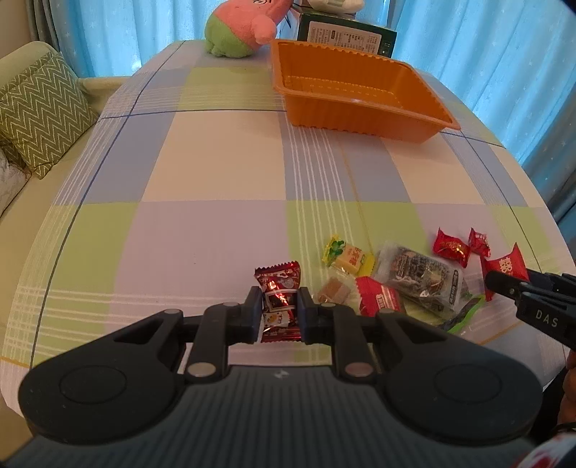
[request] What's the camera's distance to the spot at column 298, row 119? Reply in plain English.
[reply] Approximately 32.5 cm.
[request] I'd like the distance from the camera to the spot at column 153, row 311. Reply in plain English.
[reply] 18.2 cm or so.
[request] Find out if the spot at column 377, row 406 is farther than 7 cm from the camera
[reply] Nope
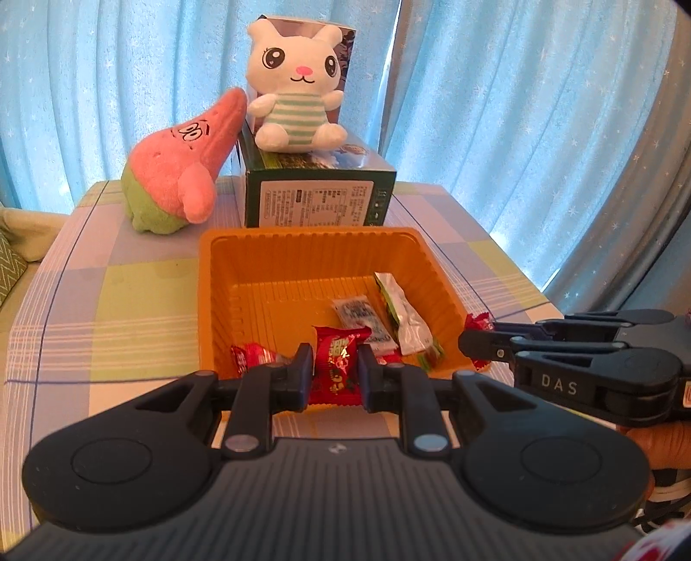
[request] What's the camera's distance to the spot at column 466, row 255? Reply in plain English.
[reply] Approximately 53.2 cm.
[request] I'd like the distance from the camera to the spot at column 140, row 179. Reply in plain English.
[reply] 36.6 cm or so.
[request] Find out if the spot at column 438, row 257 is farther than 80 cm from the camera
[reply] Nope
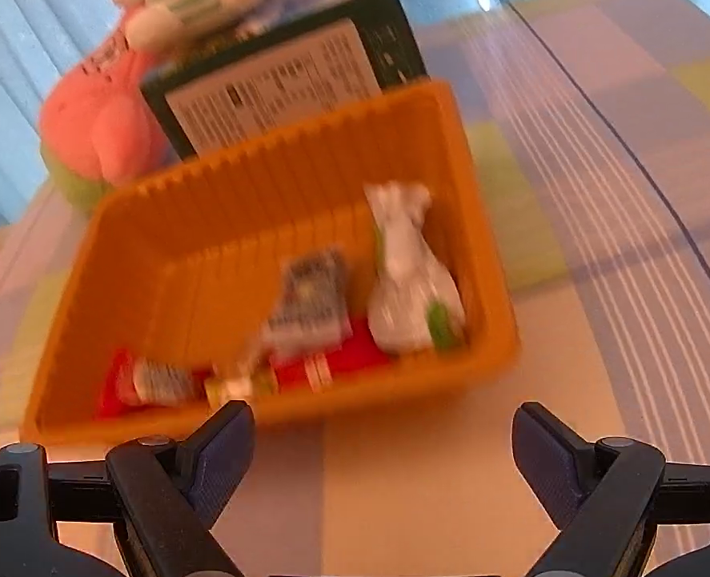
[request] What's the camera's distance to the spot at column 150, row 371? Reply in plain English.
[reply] Approximately 32.8 cm.
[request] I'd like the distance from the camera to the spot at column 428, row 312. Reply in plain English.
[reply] 30.3 cm or so.
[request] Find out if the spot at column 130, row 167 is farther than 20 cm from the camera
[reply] Yep
